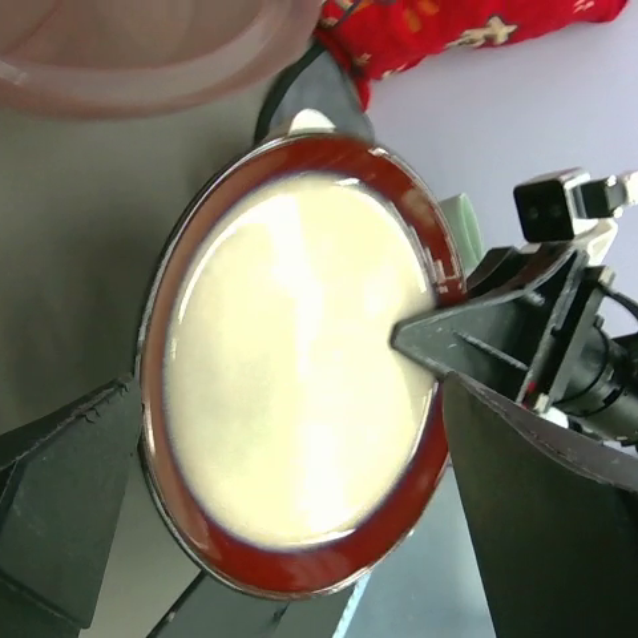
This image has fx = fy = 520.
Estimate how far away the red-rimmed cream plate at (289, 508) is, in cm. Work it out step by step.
Physical size ≈ 18.3 cm
Edge pixels: (269, 597), (323, 134)
Size in pixels = sqrt((323 - 269)^2 + (597 - 134)^2) = 466 px
Distance = focal length * physical size / size in pixels = 520 * 18.3 / 466 = 20.4 cm
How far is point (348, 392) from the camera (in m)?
0.249
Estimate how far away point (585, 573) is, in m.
0.075
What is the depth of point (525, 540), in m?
0.095
